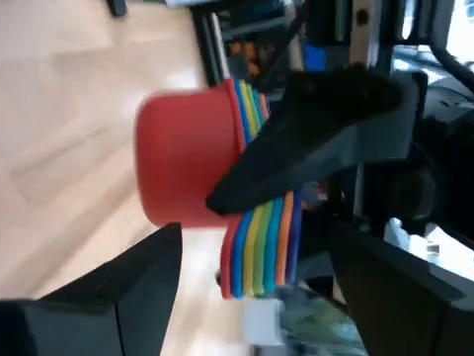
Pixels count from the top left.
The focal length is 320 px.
**If we only count the gripper's forward direction, how far is the red cup near x=188, y=153 from the fingertips, in cm? Leave out the unit.**
3.4

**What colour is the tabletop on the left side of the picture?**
Pale beige, like light wood

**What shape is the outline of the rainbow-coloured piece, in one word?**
Curved

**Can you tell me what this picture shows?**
A black gripper finger is next to a red object and a set of rainbow-striped curved pieces, above a pale wooden surface with blurry clutter at the right.

**If I want the fingers aimed exactly at the red cup near x=188, y=153, how do I shift them without going forward, in cm?**
left 2.5, up 1.9

